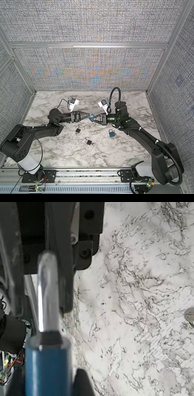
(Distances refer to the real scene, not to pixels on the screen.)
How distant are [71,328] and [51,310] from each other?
0.408 m

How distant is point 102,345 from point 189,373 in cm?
13.1

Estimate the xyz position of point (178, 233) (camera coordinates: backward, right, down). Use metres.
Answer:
(-0.391, 0.115, -0.090)

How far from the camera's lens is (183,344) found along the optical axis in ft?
1.125

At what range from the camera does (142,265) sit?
16.42 inches

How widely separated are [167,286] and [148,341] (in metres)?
0.072

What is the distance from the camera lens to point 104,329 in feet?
1.408

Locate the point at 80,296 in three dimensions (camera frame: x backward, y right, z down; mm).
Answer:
(-492, -33, -6)

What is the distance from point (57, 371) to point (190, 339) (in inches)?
11.29

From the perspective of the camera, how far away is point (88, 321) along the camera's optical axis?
0.458 m

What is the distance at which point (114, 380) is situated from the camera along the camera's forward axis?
1.281ft

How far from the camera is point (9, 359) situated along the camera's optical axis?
56.6 cm

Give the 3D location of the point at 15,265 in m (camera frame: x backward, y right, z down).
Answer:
(-0.100, -0.032, -0.012)

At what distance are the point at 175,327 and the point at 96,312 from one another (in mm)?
138

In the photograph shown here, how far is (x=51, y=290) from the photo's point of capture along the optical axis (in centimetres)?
7.8

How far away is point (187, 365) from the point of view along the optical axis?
1.092ft

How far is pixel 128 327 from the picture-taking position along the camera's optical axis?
15.79 inches
